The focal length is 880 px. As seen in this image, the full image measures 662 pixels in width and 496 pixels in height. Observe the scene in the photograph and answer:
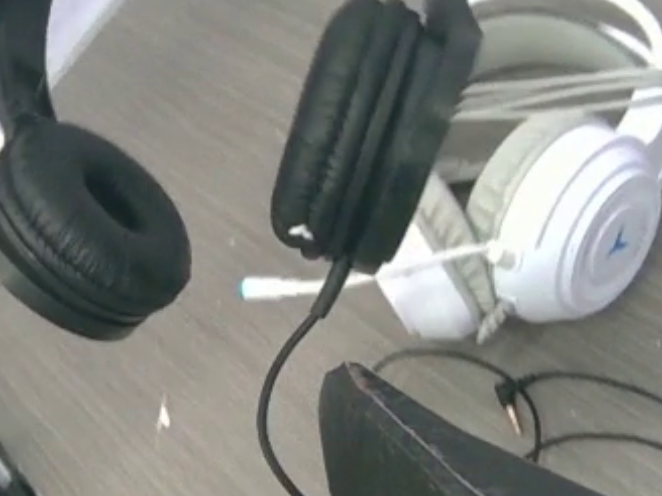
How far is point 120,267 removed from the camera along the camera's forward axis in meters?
0.24

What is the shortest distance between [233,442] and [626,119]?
0.28 meters

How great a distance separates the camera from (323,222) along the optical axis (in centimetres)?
22.3

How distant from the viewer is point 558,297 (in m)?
0.44

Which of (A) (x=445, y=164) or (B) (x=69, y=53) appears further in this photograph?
(B) (x=69, y=53)

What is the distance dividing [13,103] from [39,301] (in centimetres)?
8.2

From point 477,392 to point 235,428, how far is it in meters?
0.14

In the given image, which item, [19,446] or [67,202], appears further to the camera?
[19,446]

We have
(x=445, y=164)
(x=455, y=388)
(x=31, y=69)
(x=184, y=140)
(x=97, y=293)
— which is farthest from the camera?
(x=184, y=140)

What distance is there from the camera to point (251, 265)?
0.58 meters

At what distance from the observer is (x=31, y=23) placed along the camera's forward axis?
0.958ft

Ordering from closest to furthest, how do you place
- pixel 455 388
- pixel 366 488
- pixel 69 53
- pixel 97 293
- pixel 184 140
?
pixel 366 488
pixel 97 293
pixel 455 388
pixel 184 140
pixel 69 53

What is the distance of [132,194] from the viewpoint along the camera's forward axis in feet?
0.88

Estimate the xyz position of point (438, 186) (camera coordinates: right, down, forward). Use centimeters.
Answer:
(4.9, -2.9, 44.4)

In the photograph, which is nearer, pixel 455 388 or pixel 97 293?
pixel 97 293

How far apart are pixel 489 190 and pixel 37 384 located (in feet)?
1.16

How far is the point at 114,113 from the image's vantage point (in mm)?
701

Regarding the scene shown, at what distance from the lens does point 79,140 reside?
26.5 centimetres

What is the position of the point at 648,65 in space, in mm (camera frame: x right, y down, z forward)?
(160, -94, 500)

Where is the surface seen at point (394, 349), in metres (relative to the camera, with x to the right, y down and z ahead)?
(0.034, 0.059, 0.521)

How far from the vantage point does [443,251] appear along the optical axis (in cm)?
43.4

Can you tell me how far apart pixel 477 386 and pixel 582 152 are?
0.14 meters

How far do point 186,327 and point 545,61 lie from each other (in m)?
0.28
